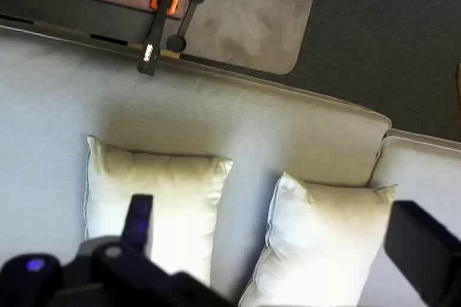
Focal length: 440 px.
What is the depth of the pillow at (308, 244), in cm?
84.8
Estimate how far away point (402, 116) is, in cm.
137.7
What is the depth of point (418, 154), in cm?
94.3
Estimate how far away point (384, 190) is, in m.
0.891
